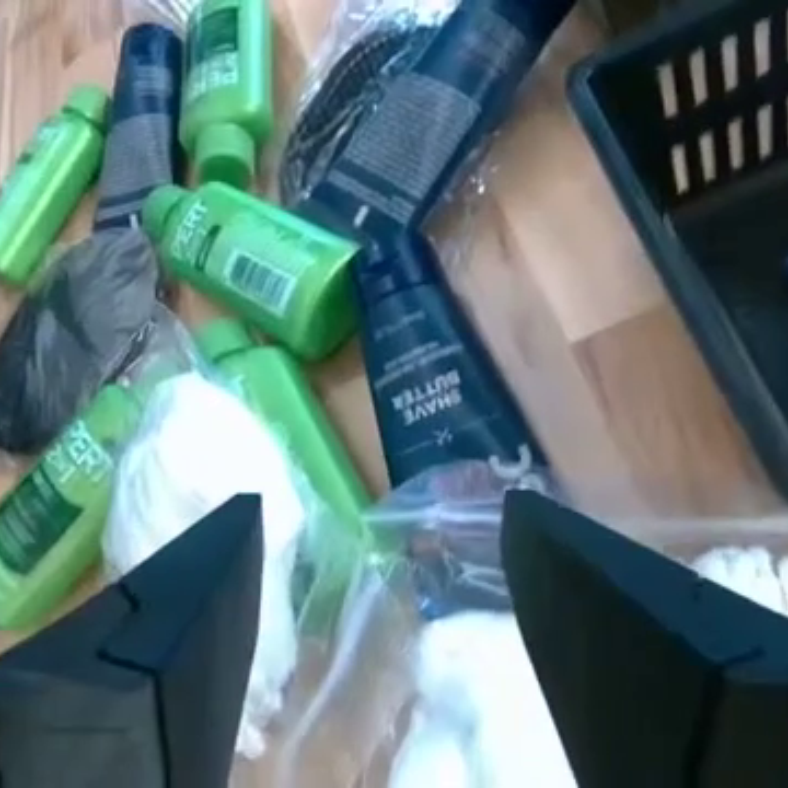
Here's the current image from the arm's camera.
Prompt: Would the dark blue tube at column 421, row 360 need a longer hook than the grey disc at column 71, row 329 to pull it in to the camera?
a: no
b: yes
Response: a

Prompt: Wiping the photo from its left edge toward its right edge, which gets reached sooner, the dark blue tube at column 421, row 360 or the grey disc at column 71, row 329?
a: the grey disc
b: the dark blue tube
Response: a

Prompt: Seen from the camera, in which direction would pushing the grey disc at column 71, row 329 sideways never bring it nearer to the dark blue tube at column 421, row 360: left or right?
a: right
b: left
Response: b

